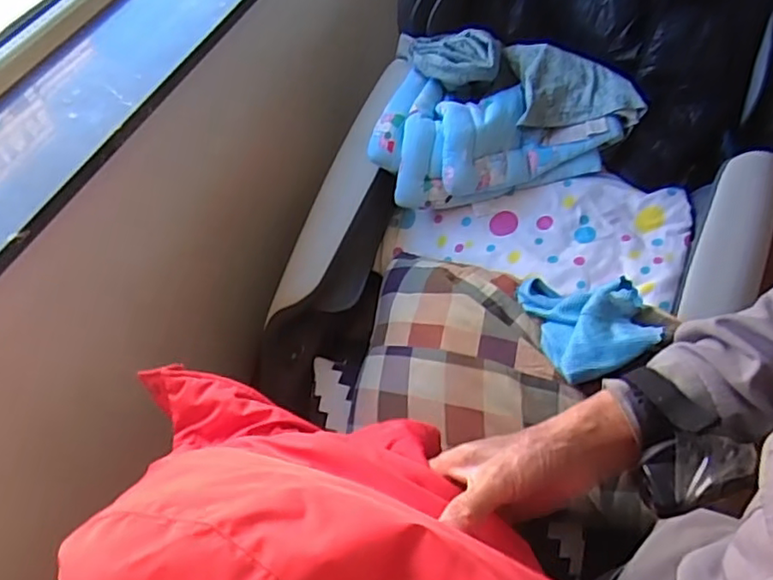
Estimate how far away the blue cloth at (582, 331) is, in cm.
83.4
